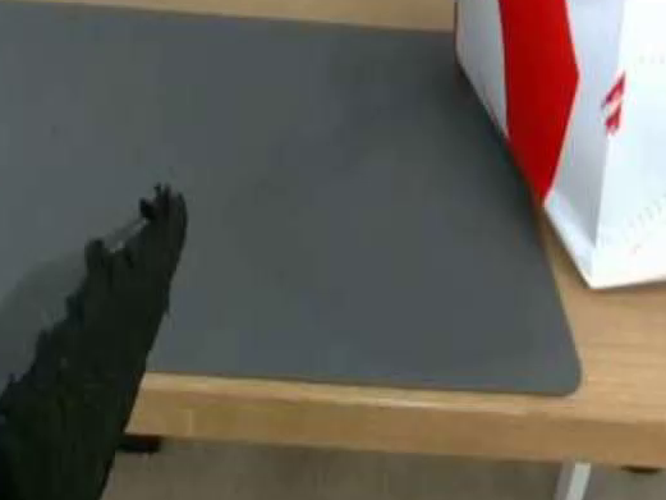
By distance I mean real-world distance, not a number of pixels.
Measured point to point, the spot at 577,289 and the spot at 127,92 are three hundred forty-five millimetres apart.
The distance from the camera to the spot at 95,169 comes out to four hundred ten millimetres.
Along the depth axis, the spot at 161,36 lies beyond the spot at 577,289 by two hundred forty-two millimetres.
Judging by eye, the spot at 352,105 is four hundred eighty millimetres from the camera.
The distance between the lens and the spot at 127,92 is four hundred eighty-seven millimetres.
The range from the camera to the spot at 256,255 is three hundred forty-seven millimetres.
